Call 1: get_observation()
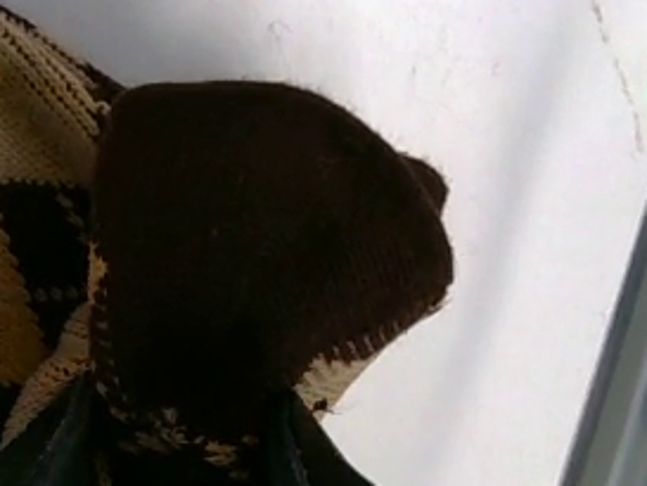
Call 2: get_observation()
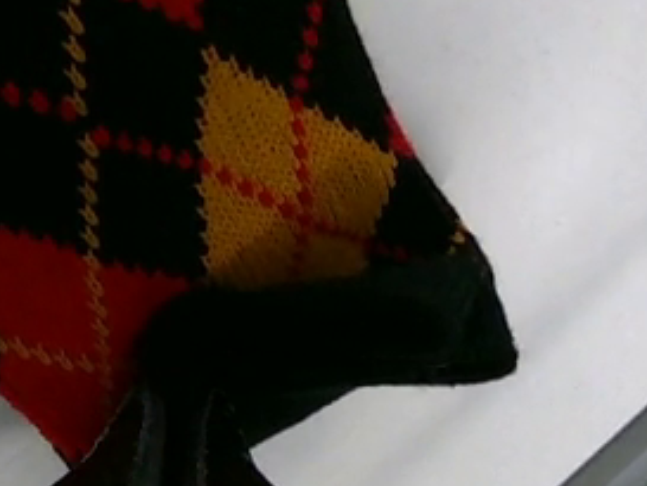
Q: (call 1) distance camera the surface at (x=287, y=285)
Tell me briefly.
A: Close to 122 mm.
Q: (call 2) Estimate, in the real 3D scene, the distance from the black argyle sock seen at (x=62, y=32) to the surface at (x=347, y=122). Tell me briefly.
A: The distance is about 44 mm.
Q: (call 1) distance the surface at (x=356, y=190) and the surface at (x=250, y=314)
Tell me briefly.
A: Straight line: 22 mm.
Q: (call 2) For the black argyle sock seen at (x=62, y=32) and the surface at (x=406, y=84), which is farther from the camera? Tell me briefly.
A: The surface at (x=406, y=84) is further away.
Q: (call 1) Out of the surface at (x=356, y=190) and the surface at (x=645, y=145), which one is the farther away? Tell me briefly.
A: The farther one is the surface at (x=645, y=145).
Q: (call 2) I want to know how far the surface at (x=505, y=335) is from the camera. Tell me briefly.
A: About 158 mm from the camera.
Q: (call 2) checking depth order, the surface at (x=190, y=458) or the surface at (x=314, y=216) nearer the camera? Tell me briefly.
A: The closer one is the surface at (x=190, y=458).
